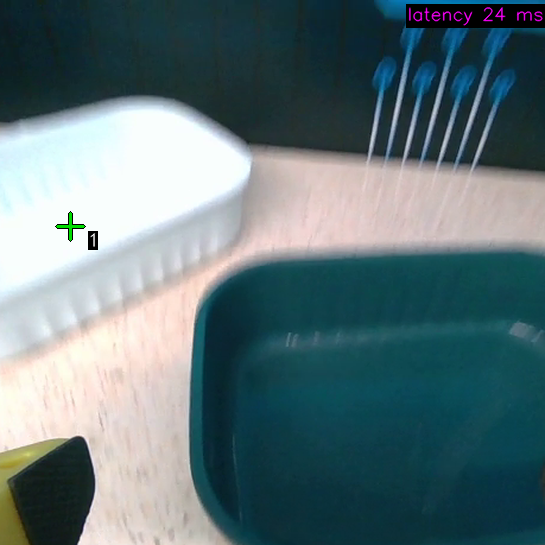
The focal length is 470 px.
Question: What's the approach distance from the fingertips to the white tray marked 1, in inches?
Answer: 11.2 inches.

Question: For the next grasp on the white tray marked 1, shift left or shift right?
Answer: Left.

